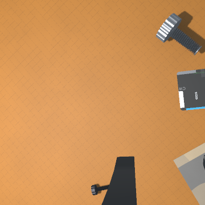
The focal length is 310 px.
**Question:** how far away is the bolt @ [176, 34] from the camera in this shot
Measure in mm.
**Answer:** Estimated at 397mm.

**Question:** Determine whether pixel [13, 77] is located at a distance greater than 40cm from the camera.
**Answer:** yes

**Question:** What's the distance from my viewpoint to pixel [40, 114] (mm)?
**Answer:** Estimated at 469mm.

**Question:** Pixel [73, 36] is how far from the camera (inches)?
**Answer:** Around 17.9in.

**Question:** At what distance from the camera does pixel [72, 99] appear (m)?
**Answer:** It's about 0.457m away.

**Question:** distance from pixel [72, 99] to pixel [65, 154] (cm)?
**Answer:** It comes to 8.2cm.

